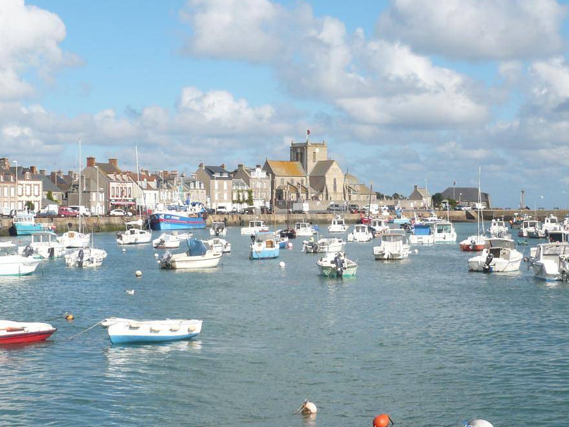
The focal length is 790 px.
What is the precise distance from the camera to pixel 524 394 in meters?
23.5

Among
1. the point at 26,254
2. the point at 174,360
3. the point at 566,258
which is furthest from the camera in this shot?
the point at 26,254

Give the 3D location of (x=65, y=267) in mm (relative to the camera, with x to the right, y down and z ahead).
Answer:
(-17577, 4311, 63729)

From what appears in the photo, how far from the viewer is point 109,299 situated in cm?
4416

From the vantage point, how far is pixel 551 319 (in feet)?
121

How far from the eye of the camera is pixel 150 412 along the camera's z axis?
2195 centimetres

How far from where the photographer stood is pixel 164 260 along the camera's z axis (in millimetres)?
61366

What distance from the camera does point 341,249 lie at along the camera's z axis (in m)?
78.1

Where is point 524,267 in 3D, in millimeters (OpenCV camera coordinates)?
(18908, 4286, 62694)

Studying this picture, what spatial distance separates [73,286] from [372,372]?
29.0 metres

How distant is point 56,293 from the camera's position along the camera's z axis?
4643 cm

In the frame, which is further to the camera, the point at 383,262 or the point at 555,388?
the point at 383,262

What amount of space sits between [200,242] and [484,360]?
119 ft

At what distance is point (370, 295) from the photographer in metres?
46.2

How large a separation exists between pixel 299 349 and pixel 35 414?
11.2 metres

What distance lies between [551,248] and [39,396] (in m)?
40.8

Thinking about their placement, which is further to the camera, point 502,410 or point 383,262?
point 383,262

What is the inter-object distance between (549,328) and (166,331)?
16.5 m

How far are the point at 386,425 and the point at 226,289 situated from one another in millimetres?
28673

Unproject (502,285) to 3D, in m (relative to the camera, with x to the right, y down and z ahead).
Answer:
(13.96, 4.61, 51.00)

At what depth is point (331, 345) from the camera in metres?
30.9

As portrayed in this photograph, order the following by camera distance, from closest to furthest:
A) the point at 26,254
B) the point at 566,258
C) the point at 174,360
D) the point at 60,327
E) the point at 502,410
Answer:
the point at 502,410
the point at 174,360
the point at 60,327
the point at 566,258
the point at 26,254

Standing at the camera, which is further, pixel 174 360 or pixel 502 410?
pixel 174 360
